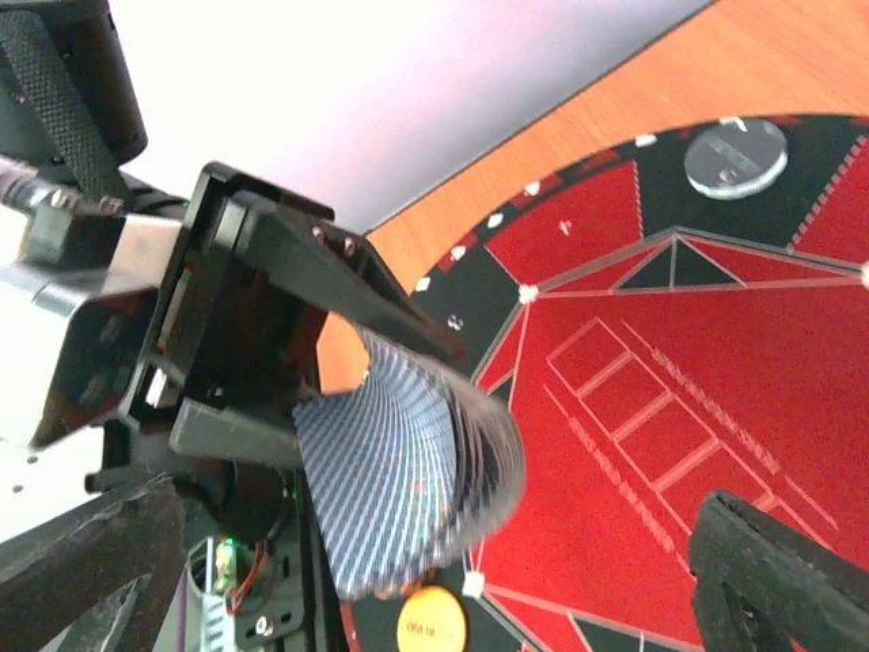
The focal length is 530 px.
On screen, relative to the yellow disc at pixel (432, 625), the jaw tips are higher.
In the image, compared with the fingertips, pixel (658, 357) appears higher.
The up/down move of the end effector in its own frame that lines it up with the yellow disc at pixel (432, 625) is 9.6 in down.
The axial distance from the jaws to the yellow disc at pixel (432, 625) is 5.2 in.
